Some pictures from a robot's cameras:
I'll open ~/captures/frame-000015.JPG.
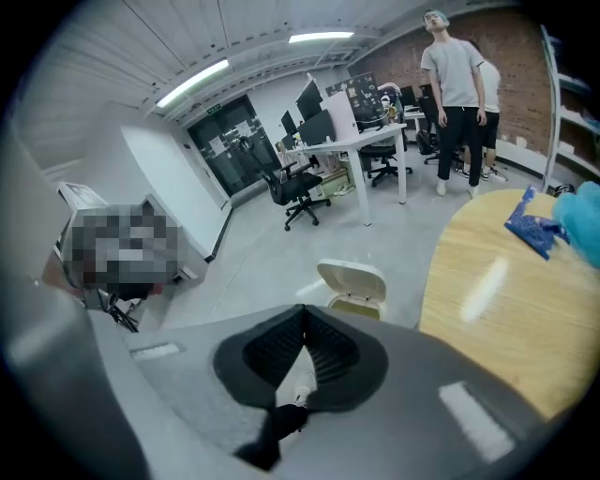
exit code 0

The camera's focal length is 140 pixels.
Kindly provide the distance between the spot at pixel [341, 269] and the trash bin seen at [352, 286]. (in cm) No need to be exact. It's about 12 cm.
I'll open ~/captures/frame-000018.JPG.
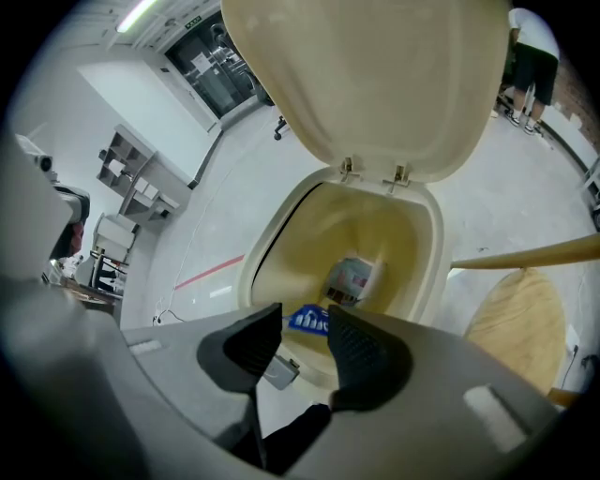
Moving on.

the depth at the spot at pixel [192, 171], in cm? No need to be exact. Depth: 158 cm.
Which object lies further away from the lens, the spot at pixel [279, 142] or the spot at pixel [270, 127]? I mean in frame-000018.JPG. The spot at pixel [270, 127] is farther.
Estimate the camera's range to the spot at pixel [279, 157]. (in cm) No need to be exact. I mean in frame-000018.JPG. Somewhere near 104 cm.
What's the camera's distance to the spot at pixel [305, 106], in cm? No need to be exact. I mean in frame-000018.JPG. About 11 cm.
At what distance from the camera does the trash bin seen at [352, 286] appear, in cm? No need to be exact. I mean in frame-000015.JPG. Its depth is about 40 cm.
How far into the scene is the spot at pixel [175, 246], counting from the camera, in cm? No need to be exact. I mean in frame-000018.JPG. Around 117 cm.
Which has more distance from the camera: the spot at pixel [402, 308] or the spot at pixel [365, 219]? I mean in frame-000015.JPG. The spot at pixel [365, 219] is deeper.
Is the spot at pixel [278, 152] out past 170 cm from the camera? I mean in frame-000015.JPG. Yes
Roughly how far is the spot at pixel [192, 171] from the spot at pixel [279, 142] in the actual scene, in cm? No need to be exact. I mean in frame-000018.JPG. About 138 cm, straight-line.
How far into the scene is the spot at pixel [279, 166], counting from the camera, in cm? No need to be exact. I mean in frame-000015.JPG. It's about 398 cm away.
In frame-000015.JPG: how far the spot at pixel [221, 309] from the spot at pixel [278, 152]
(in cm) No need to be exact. That's roughly 368 cm.
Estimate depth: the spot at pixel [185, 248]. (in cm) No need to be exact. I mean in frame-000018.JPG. That's 106 cm.
